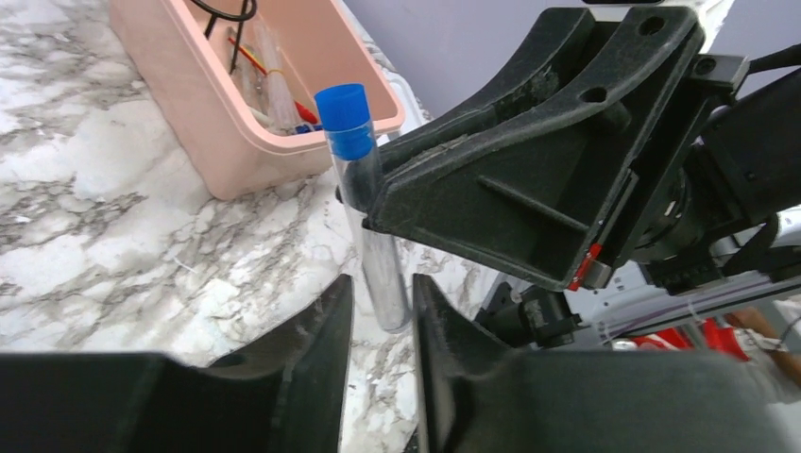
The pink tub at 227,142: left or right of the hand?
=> Left
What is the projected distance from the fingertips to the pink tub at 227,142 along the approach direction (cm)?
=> 20.9 cm
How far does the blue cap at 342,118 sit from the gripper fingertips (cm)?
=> 6.9 cm
